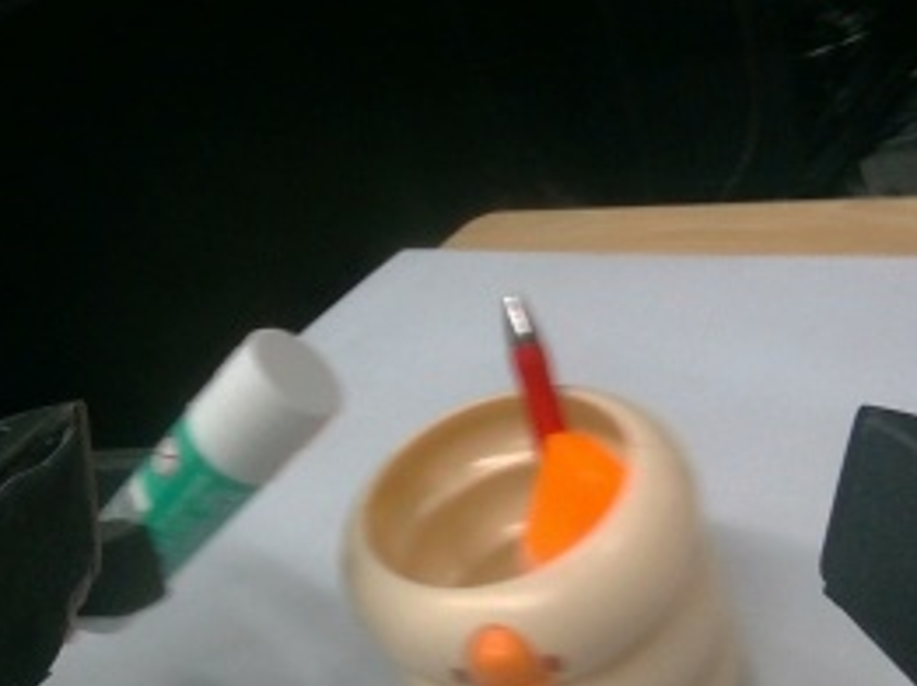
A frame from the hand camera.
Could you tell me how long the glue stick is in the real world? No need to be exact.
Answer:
around 0.06 meters
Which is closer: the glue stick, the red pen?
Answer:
the glue stick
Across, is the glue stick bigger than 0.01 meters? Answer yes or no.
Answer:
yes
